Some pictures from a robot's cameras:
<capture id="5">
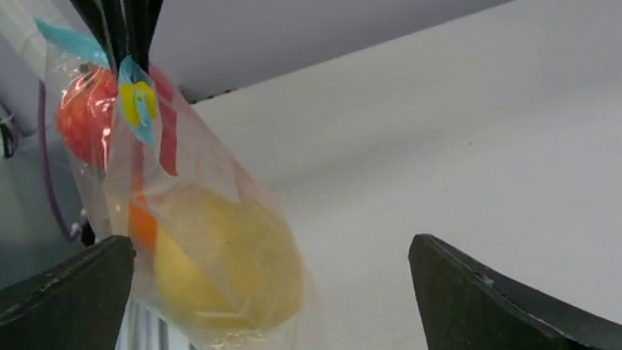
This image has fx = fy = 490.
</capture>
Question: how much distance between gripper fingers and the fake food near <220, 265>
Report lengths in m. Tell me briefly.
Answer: 0.077 m in a straight line.

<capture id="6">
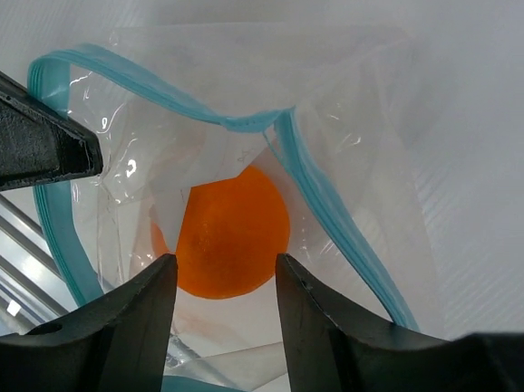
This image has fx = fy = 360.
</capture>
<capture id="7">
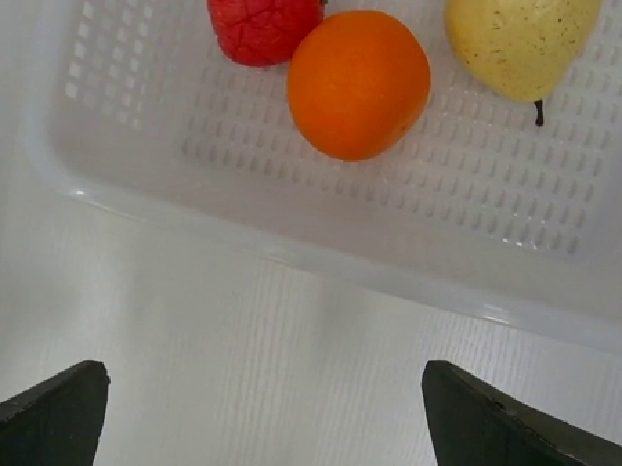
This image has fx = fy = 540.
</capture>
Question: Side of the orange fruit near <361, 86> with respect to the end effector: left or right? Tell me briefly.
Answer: From what I can see, right.

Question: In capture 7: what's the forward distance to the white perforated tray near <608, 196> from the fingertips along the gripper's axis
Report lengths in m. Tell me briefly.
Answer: Approx. 0.165 m.

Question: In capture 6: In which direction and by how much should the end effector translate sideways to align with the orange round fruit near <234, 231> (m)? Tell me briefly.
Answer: About 0.004 m to the right, I think.

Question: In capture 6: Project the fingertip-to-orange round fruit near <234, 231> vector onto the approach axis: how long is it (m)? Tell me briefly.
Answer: 0.033 m or so.

